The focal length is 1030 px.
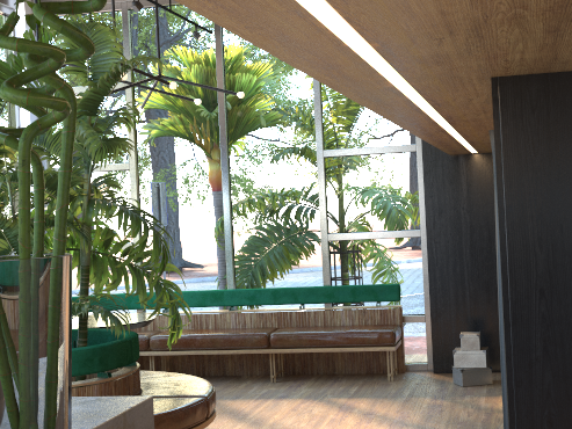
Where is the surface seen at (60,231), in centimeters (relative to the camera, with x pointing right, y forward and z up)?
(-37, 169, -3)

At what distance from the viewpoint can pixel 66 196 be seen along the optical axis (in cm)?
169

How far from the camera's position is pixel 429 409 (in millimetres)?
7978

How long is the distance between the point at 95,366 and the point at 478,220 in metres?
4.47

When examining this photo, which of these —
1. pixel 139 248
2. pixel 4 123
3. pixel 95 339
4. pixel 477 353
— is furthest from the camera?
pixel 4 123

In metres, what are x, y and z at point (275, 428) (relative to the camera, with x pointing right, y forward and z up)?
(-0.08, 7.60, -1.58)

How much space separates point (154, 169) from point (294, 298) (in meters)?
1.95

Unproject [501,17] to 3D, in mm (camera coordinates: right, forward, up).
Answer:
(483, 2309, 441)

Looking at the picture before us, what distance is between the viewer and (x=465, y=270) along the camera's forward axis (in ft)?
31.3

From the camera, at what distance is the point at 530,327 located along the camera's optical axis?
11.3ft

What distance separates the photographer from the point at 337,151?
9.95 meters

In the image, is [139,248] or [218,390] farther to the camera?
[218,390]

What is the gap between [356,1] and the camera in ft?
6.67

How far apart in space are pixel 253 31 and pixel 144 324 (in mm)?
6405

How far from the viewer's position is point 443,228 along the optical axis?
9.58 m

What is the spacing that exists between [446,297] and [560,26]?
7.27 meters

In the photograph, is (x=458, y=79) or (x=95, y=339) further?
(x=95, y=339)

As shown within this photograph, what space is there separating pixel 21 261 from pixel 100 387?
4.81 meters

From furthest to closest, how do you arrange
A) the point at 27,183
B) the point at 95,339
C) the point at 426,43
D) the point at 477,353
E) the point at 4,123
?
the point at 4,123 > the point at 477,353 > the point at 95,339 > the point at 426,43 > the point at 27,183

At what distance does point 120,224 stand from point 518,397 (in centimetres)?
370

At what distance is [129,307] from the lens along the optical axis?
1029 cm

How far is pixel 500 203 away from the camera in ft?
11.3
